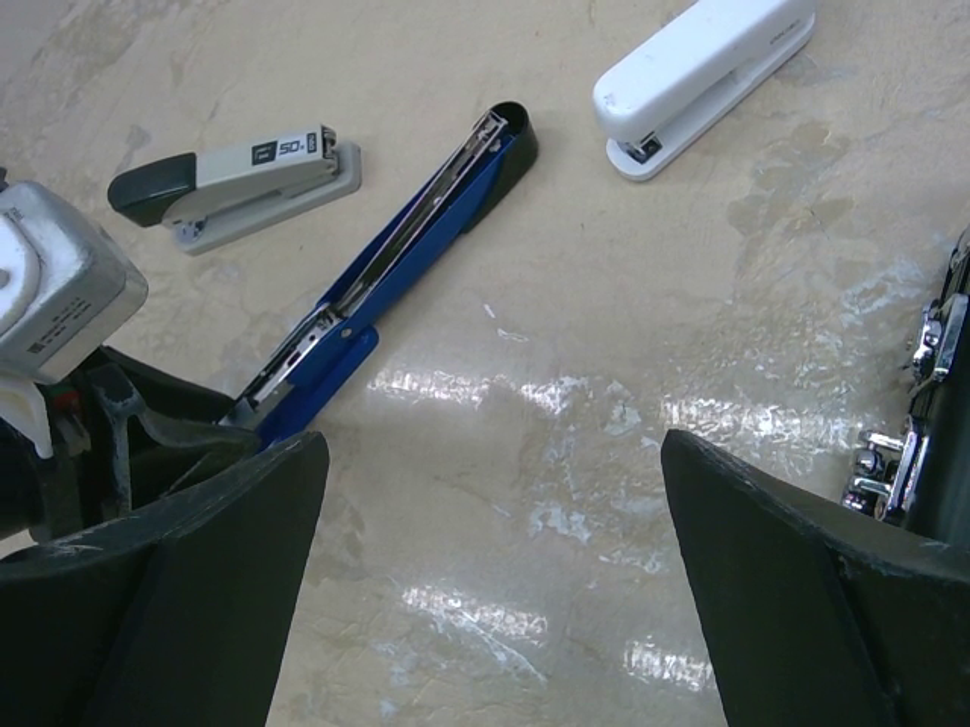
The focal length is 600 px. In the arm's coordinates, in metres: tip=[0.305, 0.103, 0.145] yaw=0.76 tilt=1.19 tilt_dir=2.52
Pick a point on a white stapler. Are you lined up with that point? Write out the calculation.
White stapler: pixel (220, 196)
Going straight down, the gripper lands at: (618, 484)
Gap right in the picture ≈ -0.219 m
Gap up in the picture ≈ 0.173 m
Picture right, in the arm's axes = (cos(yaw), sin(yaw)) = (cos(0.76), sin(0.76)) = (0.725, 0.689)
Picture up, in the arm's axes = (-sin(yaw), cos(yaw)) = (-0.689, 0.725)
Move = gap right × picture right + gap up × picture up = -0.219 × (0.725, 0.689) + 0.173 × (-0.689, 0.725) = (-0.278, -0.025) m
Target = tip + move = (0.305, 0.103) + (-0.278, -0.025) = (0.027, 0.078) m
Distance to move = √((-0.278)² + (-0.025)²) = 0.279 m
Lined up (within 0.02 m)? 0.279 ≥ 0.02, so no
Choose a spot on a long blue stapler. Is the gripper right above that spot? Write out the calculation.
Long blue stapler: pixel (331, 341)
Going straight down, the gripper lands at: (618, 484)
Gap right in the picture ≈ -0.143 m
Gap up in the picture ≈ 0.078 m
Picture right, in the arm's axes = (cos(yaw), sin(yaw)) = (cos(0.76), sin(0.76)) = (0.725, 0.689)
Picture up, in the arm's axes = (-sin(yaw), cos(yaw)) = (-0.689, 0.725)
Move = gap right × picture right + gap up × picture up = -0.143 × (0.725, 0.689) + 0.078 × (-0.689, 0.725) = (-0.157, -0.042) m
Target = tip + move = (0.305, 0.103) + (-0.157, -0.042) = (0.148, 0.061) m
Distance to move = √((-0.157)² + (-0.042)²) = 0.163 m
Lined up (within 0.02 m)? 0.163 ≥ 0.02, so no
